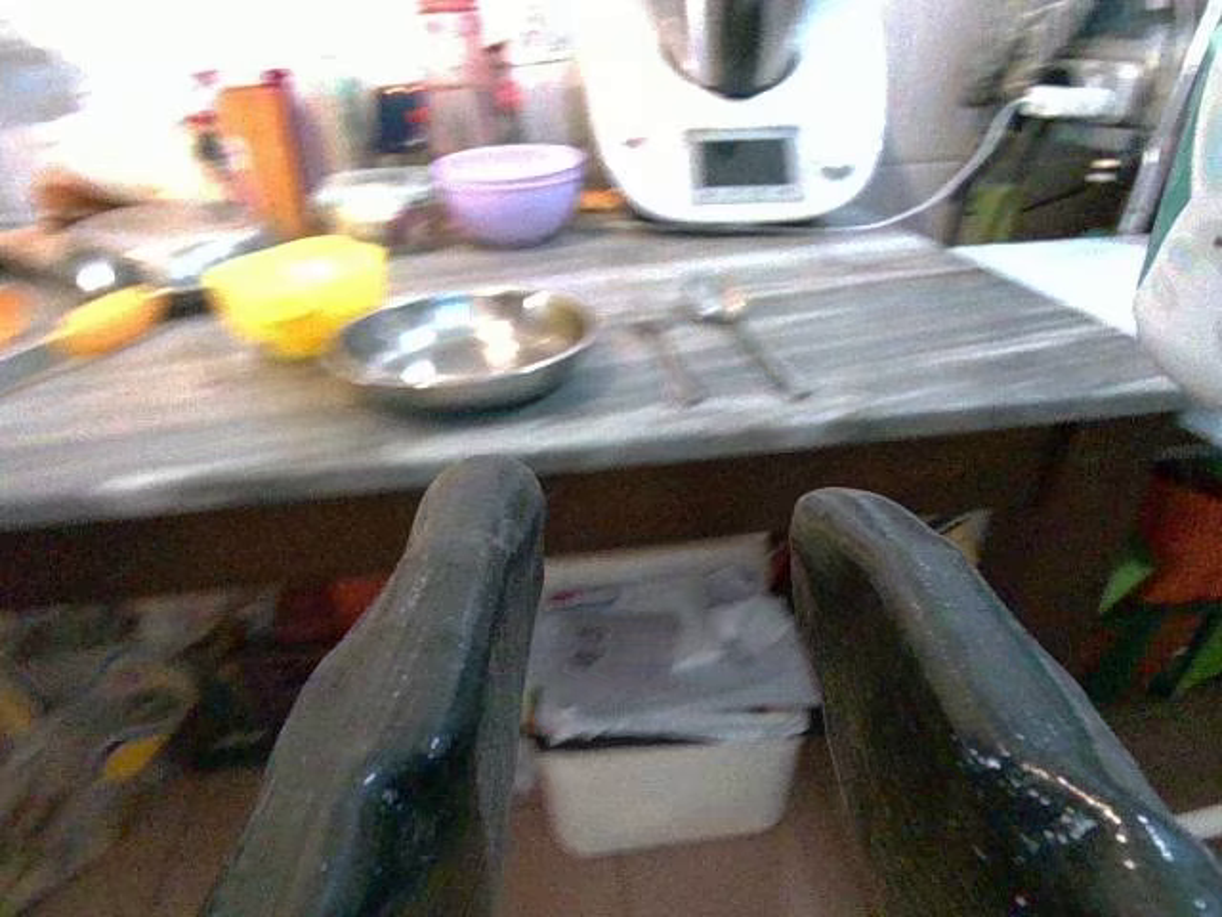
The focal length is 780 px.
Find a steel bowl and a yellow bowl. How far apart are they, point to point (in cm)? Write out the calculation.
Steel bowl: pixel (453, 344), depth ≈ 47.1 cm
Yellow bowl: pixel (296, 293), depth ≈ 45.7 cm
Gap in the image plane ≈ 9.4 cm
Depth gap = 47.1 − 45.7 = 1.4 cm
Distance = √(gap in the image plane² + depth gap²) = √(9.4² + 1.4²) = 9.5 cm
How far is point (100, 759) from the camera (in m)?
0.832
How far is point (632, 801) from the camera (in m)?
0.859
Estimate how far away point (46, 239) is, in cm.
64.8
